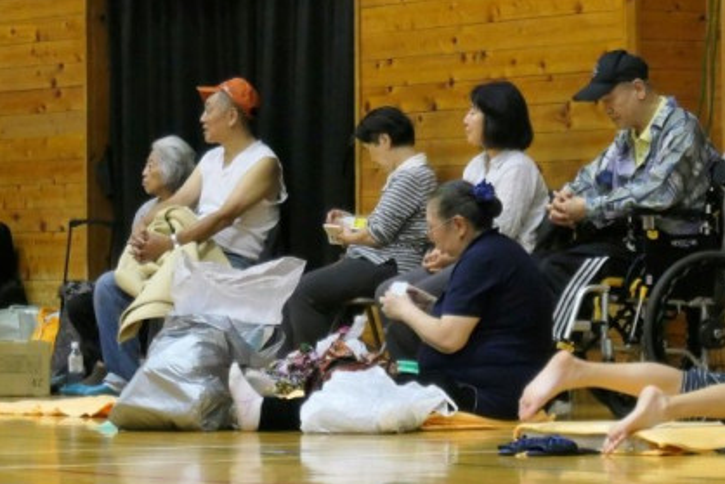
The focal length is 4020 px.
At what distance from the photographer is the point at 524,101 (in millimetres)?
14089

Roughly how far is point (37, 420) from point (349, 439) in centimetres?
240

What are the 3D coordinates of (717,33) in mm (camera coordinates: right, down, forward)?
(1272, -746, 14387)

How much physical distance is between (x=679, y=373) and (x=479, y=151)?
19.8 feet

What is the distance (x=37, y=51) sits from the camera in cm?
1907

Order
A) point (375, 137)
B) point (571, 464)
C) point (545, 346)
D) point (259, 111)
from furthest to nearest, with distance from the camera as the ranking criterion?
point (259, 111) → point (375, 137) → point (545, 346) → point (571, 464)

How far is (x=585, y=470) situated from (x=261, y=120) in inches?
356

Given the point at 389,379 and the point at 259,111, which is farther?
the point at 259,111

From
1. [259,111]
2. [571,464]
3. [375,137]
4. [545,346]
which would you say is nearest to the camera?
[571,464]

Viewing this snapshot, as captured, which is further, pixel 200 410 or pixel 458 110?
pixel 458 110

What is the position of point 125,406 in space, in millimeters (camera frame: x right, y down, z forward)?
(-658, 458, 11196)

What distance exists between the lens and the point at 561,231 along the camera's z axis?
1311 cm

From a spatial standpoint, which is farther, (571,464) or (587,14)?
(587,14)

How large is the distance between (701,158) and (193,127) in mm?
5584

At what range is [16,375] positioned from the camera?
49.2ft

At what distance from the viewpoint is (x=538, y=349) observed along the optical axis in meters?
11.0

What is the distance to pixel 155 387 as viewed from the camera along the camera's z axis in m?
11.2

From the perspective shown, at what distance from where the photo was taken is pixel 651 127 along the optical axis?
501 inches

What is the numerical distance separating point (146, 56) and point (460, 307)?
765 cm

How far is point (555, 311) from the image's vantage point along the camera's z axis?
12.1 meters

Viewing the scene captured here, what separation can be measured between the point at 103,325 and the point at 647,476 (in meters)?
7.10

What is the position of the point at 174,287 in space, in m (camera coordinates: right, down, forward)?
(-0.59, 0.14, 12.69)

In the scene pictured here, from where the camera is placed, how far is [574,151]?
1461cm
